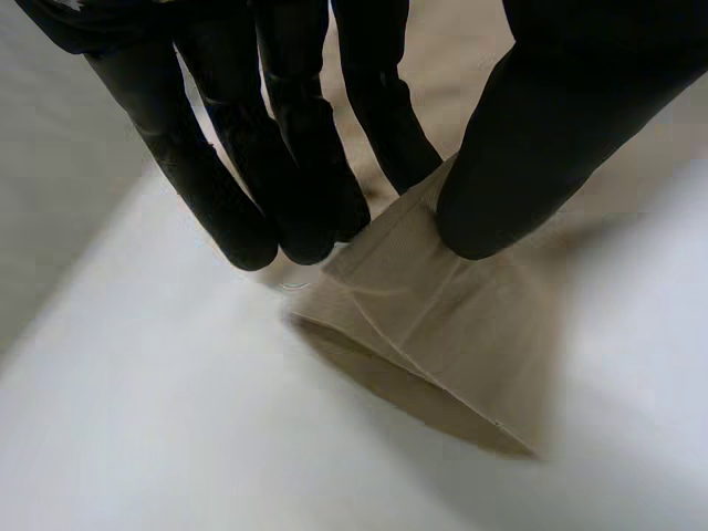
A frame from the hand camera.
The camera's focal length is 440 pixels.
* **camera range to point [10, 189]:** 0.543 metres
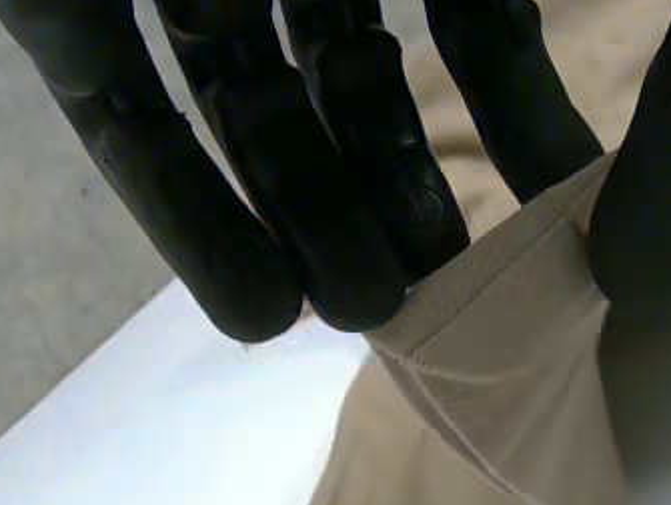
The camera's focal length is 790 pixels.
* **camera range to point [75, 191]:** 0.664 metres
